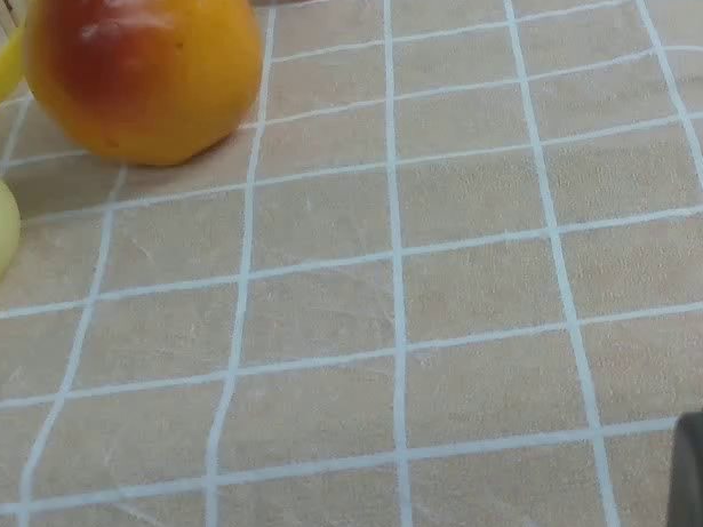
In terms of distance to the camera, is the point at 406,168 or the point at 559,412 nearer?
the point at 559,412

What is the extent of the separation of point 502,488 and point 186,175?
0.17 m

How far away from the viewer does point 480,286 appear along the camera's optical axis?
0.30 metres

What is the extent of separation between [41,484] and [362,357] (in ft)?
0.30

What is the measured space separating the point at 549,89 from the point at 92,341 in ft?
0.57

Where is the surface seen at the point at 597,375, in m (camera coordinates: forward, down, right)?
(0.269, 0.029, 0.064)

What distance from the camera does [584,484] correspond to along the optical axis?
0.815 ft

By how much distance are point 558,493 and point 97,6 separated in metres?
0.19

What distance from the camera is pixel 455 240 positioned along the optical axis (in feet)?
1.04

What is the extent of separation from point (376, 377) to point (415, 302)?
0.03 metres

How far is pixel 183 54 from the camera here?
324mm

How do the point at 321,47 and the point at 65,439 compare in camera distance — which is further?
the point at 321,47

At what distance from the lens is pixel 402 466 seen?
0.863ft

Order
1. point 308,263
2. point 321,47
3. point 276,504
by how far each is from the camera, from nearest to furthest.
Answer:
point 276,504 → point 308,263 → point 321,47

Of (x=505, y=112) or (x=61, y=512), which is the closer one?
(x=61, y=512)

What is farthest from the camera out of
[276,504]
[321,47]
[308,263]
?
[321,47]

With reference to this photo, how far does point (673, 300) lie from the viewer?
281mm

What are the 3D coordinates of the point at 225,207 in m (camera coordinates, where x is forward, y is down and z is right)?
(0.350, -0.019, -0.042)

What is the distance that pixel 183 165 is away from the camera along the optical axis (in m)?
0.37

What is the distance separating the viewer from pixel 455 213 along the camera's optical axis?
325mm

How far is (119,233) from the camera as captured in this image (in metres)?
0.35

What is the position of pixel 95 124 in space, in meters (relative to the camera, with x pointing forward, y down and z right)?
(0.335, -0.044, -0.081)

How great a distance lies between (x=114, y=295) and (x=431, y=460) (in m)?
0.12
